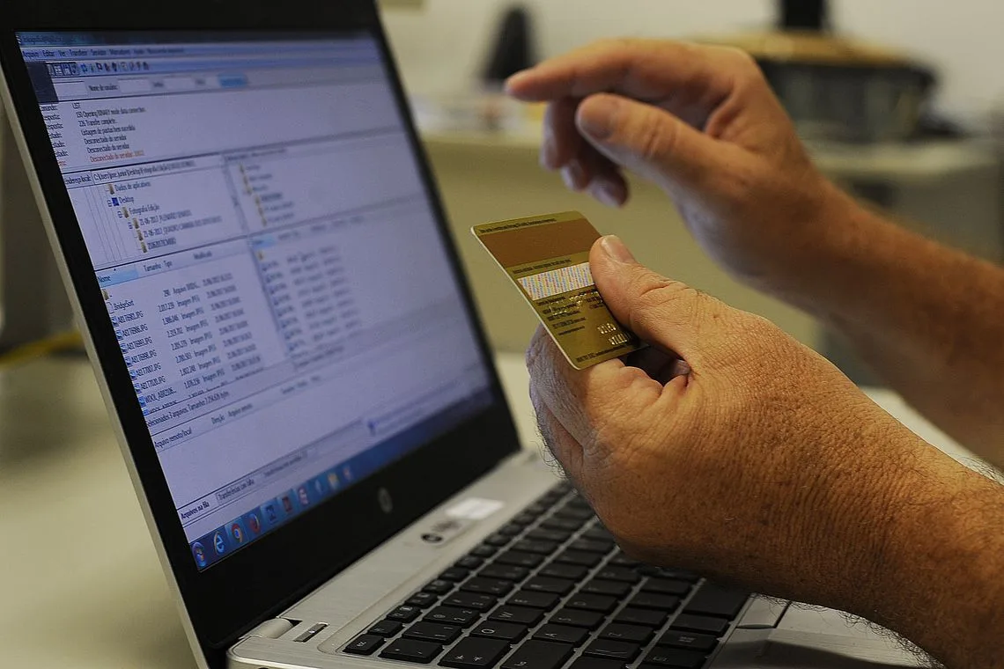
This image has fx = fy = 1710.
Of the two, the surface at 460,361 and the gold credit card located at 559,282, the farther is the surface at 460,361.
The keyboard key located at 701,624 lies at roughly 53.0cm from the camera.
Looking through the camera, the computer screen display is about 57.0cm away.
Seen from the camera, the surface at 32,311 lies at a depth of 84.5cm.
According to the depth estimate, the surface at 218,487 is 52.8cm from the camera.
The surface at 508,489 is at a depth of 66.1cm.
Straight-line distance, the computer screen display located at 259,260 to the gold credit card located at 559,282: 11.9cm.
